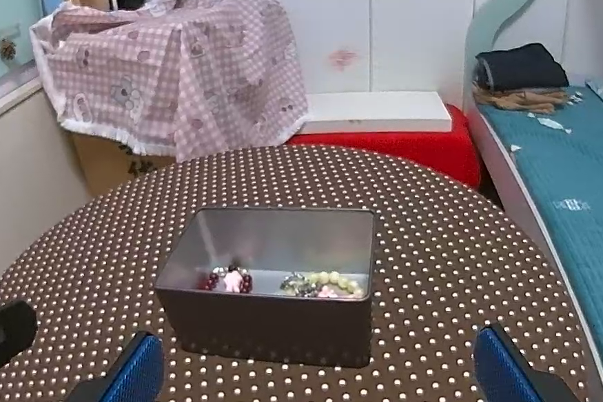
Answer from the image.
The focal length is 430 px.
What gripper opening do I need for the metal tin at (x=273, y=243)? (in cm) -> 11.6 cm
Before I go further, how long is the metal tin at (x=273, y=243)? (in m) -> 0.165 m
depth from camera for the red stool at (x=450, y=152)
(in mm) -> 1401 mm
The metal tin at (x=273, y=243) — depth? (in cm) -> 34.9 cm
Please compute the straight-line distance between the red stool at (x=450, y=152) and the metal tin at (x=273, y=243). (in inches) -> 47.0 in
